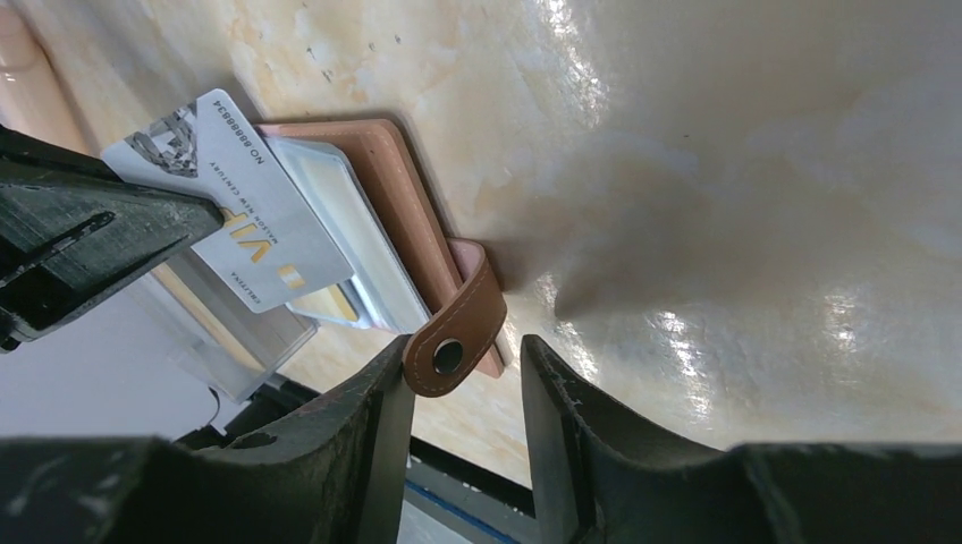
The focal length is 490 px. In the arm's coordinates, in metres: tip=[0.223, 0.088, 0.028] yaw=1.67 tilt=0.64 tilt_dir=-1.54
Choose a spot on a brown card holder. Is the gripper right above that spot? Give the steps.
Brown card holder: at (446, 263)
Where the gripper would land: (502, 305)
Gap right in the picture ≈ -0.017 m
Gap up in the picture ≈ 0.015 m
Picture right, in the arm's axes = (cos(yaw), sin(yaw)) = (cos(1.67), sin(1.67)) = (-0.099, 0.995)
Picture up, in the arm's axes = (-sin(yaw), cos(yaw)) = (-0.995, -0.099)
Move = gap right × picture right + gap up × picture up = -0.017 × (-0.099, 0.995) + 0.015 × (-0.995, -0.099) = (-0.013, -0.018) m
Target = tip + move = (0.223, 0.088) + (-0.013, -0.018) = (0.210, 0.070) m
Distance to move = √((-0.013)² + (-0.018)²) = 0.022 m
Lined up (within 0.02 m)? 0.022 ≥ 0.02, so no
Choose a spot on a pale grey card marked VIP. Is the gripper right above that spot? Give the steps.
Pale grey card marked VIP: at (199, 153)
Where the gripper would land: (502, 305)
Gap right in the picture ≈ -0.117 m
Gap up in the picture ≈ 0.024 m
Picture right, in the arm's axes = (cos(yaw), sin(yaw)) = (cos(1.67), sin(1.67)) = (-0.099, 0.995)
Picture up, in the arm's axes = (-sin(yaw), cos(yaw)) = (-0.995, -0.099)
Move = gap right × picture right + gap up × picture up = -0.117 × (-0.099, 0.995) + 0.024 × (-0.995, -0.099) = (-0.012, -0.119) m
Target = tip + move = (0.223, 0.088) + (-0.012, -0.119) = (0.211, -0.031) m
Distance to move = √((-0.012)² + (-0.119)²) = 0.120 m
Lined up (within 0.02 m)? 0.120 ≥ 0.02, so no
